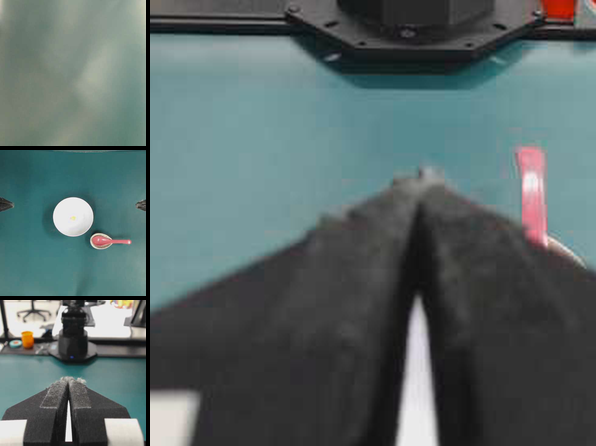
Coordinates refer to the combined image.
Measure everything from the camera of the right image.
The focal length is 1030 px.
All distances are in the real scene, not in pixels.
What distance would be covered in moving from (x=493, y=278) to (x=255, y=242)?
502 millimetres

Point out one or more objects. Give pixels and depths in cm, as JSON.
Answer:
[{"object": "handle", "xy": [529, 194], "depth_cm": 52.5}]

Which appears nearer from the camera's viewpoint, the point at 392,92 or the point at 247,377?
the point at 247,377

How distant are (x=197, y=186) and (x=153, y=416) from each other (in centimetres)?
56.8

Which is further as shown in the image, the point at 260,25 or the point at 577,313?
the point at 260,25

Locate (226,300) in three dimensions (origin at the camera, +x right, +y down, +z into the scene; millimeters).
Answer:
(-11, 6, 80)

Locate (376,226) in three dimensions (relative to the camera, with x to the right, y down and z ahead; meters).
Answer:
(0.000, 0.000, 0.100)

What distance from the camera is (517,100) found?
27.66 inches

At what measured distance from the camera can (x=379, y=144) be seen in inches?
25.84

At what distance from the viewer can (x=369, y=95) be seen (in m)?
0.705

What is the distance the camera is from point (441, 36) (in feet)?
2.430

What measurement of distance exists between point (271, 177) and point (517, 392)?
0.570m

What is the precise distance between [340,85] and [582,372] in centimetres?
65.7

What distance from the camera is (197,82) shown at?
2.361 ft

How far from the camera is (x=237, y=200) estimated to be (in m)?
0.610

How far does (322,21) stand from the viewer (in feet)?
2.490

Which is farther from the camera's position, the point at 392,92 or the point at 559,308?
the point at 392,92

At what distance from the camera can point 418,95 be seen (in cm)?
70.6
